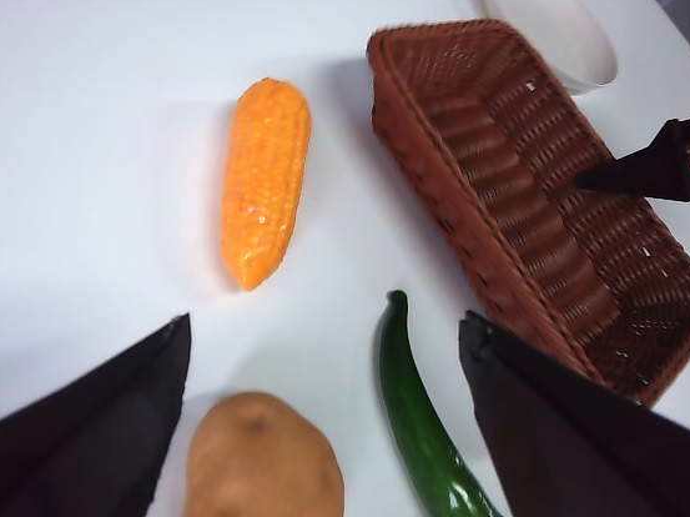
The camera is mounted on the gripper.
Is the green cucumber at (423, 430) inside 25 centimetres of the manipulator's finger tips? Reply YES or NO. YES
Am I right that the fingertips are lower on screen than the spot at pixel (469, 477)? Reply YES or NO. NO.
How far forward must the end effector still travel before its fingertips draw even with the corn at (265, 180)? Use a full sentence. The approach depth from the fingertips to the corn at (265, 180) is about 17.8 centimetres.
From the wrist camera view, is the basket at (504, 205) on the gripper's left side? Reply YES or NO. NO
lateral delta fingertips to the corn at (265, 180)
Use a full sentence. The left/right gap between the gripper fingers and the corn at (265, 180) measures 3.3 centimetres to the left.
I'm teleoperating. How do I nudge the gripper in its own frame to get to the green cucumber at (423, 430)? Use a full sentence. It's 5.1 centimetres to the right, 13.5 centimetres down and 12.4 centimetres forward.
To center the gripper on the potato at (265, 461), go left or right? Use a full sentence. Relative to the end effector, the potato at (265, 461) falls on the left.
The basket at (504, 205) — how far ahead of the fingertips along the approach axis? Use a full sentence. Along where the gripper points, the separation between its tips and the basket at (504, 205) is 29.7 centimetres.
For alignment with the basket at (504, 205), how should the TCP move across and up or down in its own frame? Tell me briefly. Go 13.7 centimetres to the right and 7.2 centimetres down.
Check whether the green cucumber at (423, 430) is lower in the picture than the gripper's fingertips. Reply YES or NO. YES.
